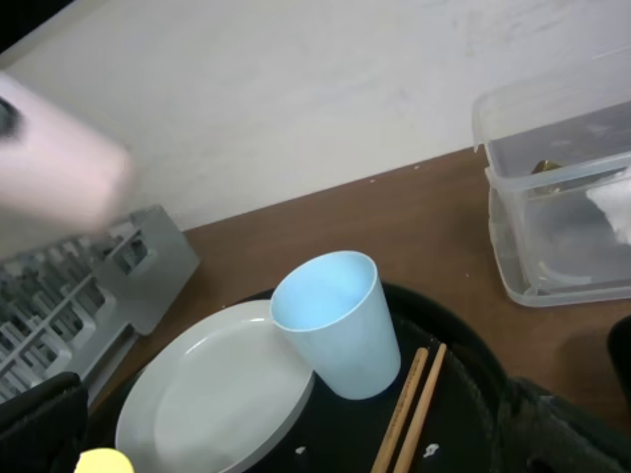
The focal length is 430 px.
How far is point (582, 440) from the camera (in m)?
0.068
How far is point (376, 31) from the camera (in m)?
0.523
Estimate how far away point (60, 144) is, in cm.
25.8
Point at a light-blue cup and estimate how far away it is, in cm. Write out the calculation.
Location: (328, 300)
Endpoints: (315, 258), (354, 398)
Size in the image = sqrt((354 - 315)^2 + (398 - 258)^2) = 145 px
Real size ≈ 10.1 cm
Distance from the camera = focal length * real size / size in the image = 430 * 10.1 / 145 = 30.0 cm
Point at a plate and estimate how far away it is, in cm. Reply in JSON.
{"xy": [221, 391], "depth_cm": 37.7}
